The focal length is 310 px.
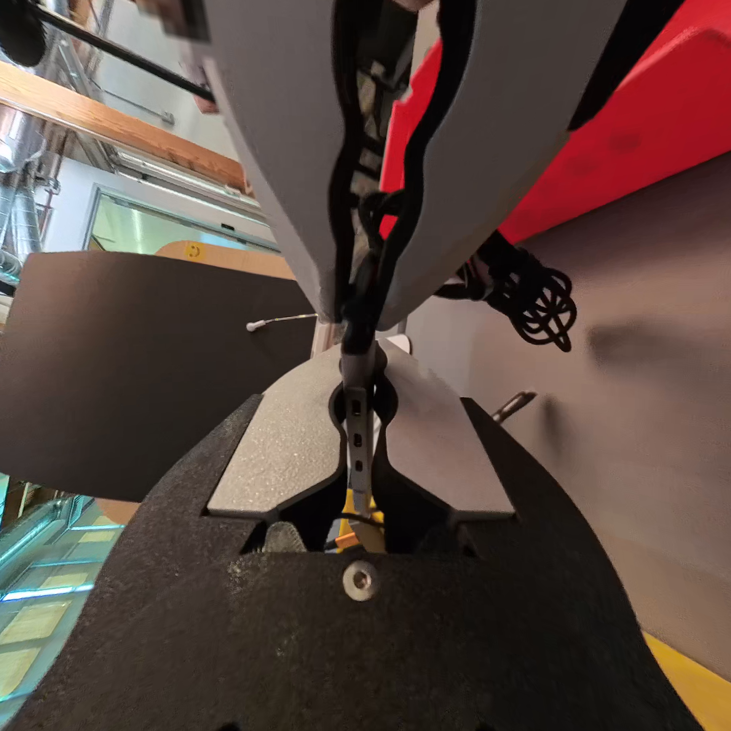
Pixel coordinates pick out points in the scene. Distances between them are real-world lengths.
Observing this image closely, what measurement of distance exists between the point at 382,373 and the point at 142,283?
1.326 ft

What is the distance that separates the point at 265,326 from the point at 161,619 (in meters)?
0.355

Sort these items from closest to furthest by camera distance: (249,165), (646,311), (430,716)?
(430,716), (249,165), (646,311)

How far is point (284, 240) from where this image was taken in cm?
7.1

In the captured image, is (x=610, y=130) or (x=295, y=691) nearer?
(x=295, y=691)

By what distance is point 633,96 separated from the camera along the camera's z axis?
14.8 centimetres

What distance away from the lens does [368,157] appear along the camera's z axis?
2.316 meters

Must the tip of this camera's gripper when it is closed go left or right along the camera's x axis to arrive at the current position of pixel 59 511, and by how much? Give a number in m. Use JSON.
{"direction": "left", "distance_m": 4.482}

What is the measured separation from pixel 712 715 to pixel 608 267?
0.242 m

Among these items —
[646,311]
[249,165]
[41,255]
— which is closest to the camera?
[249,165]

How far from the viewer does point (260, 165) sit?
5.8cm

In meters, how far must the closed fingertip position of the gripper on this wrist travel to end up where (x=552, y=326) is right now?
0.195

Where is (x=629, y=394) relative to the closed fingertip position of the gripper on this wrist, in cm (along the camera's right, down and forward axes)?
(17.6, 2.8, 6.0)

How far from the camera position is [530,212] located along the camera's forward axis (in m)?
0.251

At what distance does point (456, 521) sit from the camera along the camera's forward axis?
0.062 meters

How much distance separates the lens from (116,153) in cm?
364.2

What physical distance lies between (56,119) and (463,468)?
348.1 cm

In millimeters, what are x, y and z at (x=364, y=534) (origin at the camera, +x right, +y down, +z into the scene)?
(-1, 152, 276)

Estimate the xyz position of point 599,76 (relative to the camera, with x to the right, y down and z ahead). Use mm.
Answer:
(38, -47, 50)

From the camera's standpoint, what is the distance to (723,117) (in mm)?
157

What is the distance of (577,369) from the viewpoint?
0.773 ft

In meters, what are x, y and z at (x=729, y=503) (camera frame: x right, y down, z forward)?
(0.188, 0.071, 0.158)

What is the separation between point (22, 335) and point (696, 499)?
0.681 metres

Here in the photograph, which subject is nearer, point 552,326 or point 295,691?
point 295,691

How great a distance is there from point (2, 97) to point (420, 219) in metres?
3.510

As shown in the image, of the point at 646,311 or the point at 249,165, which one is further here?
the point at 646,311

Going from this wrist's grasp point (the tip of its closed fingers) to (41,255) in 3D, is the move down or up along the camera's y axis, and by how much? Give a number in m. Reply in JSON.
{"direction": "up", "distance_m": 0.142}
